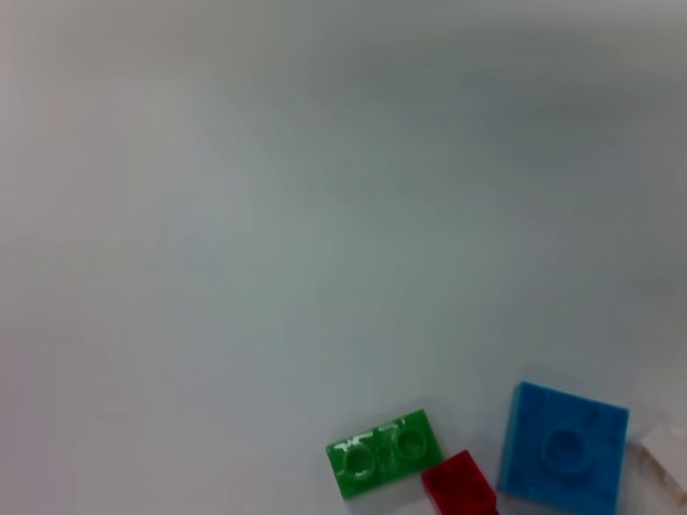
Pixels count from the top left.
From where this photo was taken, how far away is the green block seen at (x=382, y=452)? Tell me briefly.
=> The range from the camera to the green block seen at (x=382, y=452) is 0.188 metres.
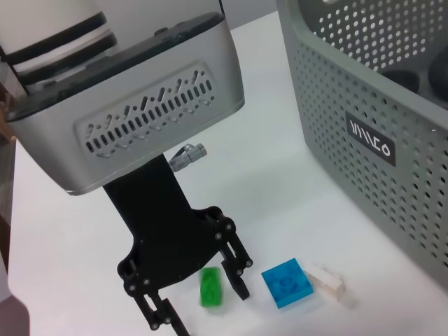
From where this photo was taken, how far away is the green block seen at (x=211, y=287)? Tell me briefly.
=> The range from the camera to the green block seen at (x=211, y=287) is 0.351 metres.
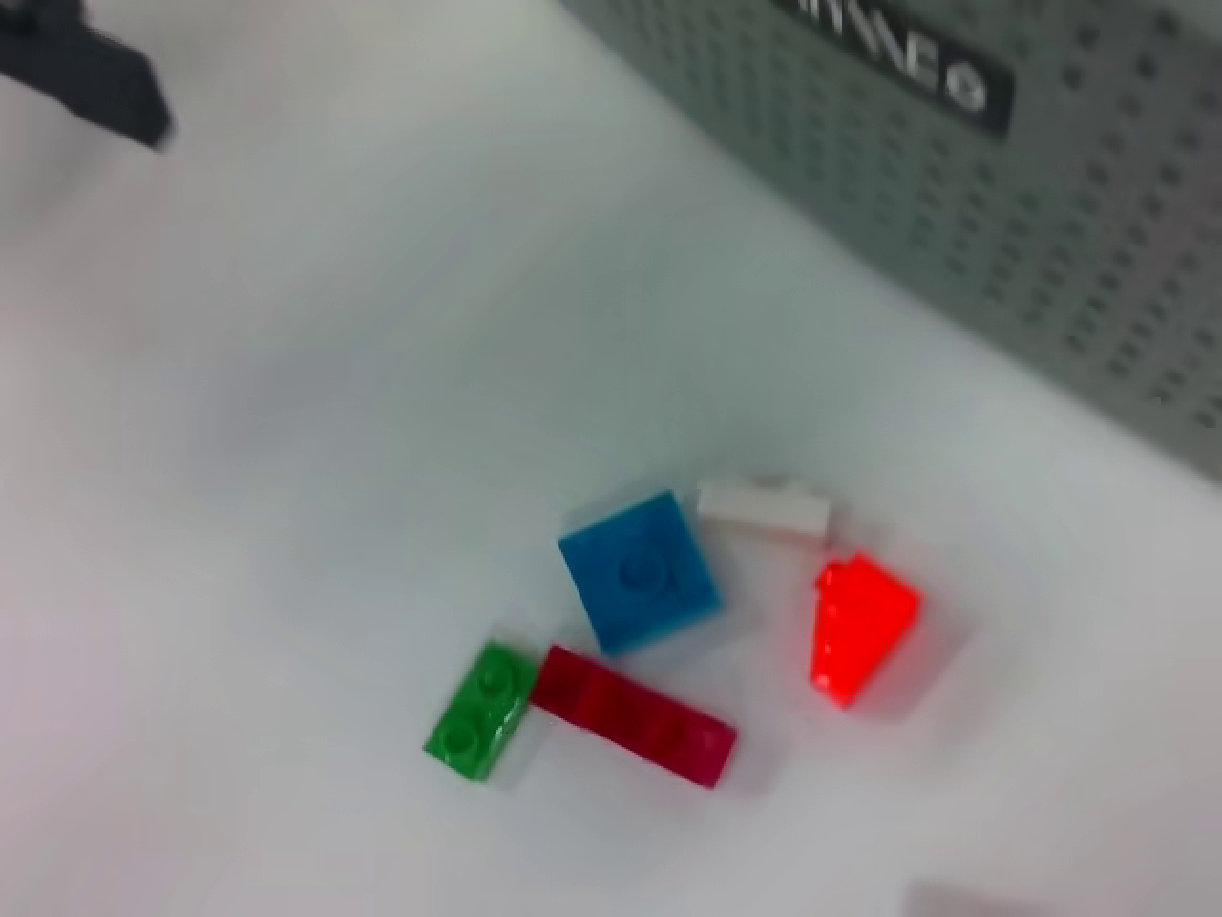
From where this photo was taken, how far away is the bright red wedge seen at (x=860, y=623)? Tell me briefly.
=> The range from the camera to the bright red wedge seen at (x=860, y=623) is 0.269 metres.
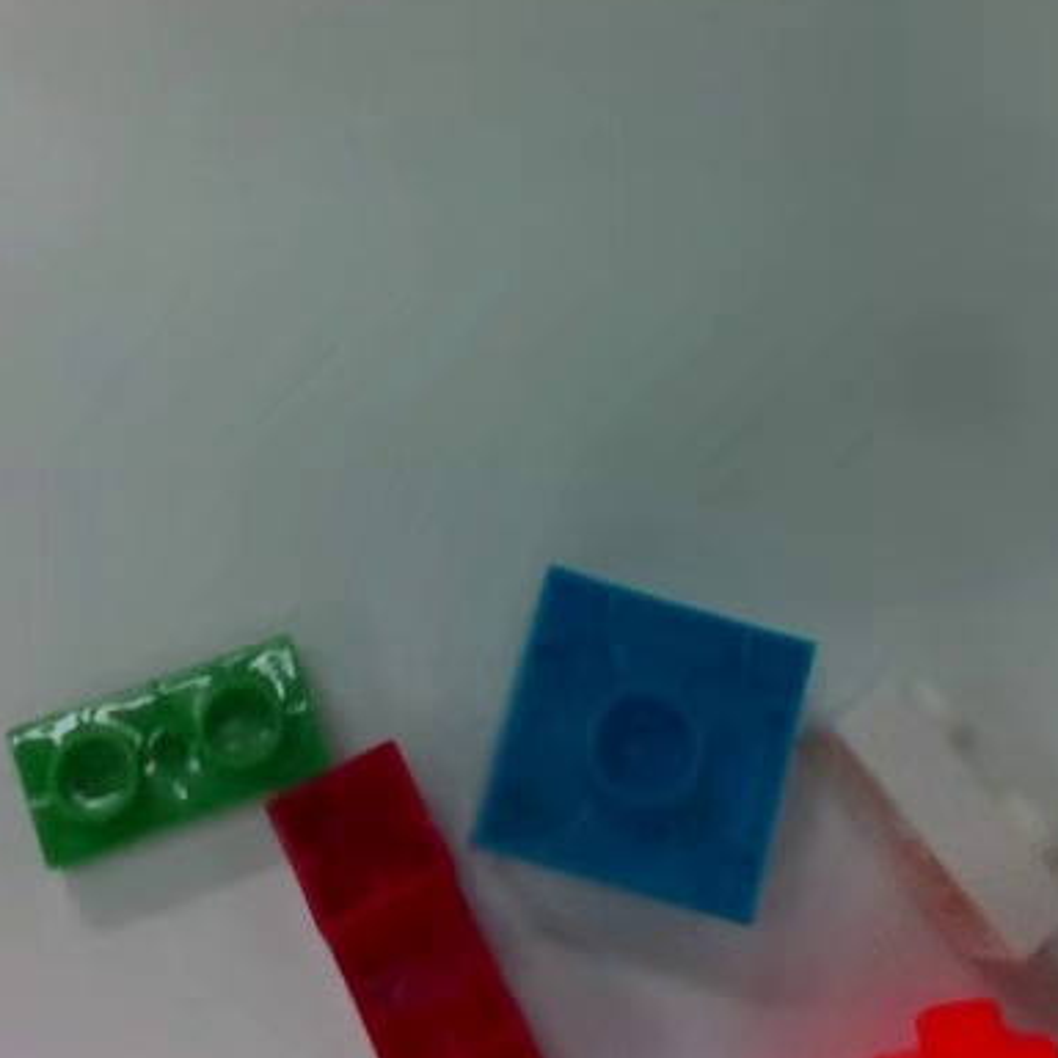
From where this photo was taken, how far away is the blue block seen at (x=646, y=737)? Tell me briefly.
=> The range from the camera to the blue block seen at (x=646, y=737) is 0.184 metres.
